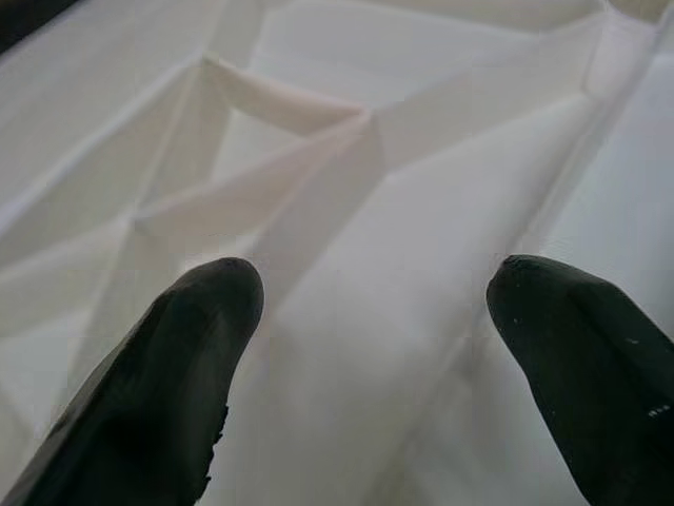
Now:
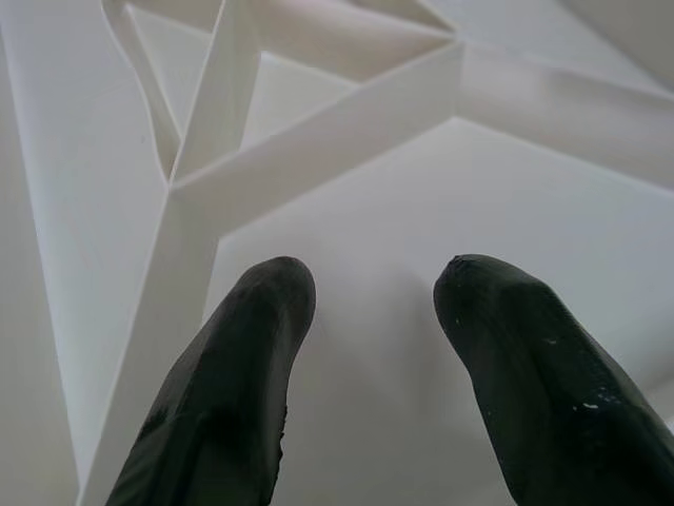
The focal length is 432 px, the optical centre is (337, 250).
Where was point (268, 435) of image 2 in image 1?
on the gripper
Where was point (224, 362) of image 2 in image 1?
on the gripper
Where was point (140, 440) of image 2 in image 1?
on the gripper
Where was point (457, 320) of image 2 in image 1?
on the gripper
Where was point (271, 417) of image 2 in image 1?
on the gripper
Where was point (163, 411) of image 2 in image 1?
on the gripper
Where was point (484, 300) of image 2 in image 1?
on the gripper
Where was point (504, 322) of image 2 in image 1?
on the gripper
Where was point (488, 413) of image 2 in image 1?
on the gripper
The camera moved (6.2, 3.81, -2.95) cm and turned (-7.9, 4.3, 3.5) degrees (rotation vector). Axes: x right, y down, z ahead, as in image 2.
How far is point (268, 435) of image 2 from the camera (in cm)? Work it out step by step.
In image 1: it moves with the camera, so can't triangulate
Depth ≈ 6.5 cm
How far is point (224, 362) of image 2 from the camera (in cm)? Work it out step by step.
In image 1: it moves with the camera, so can't triangulate
Depth ≈ 6.3 cm
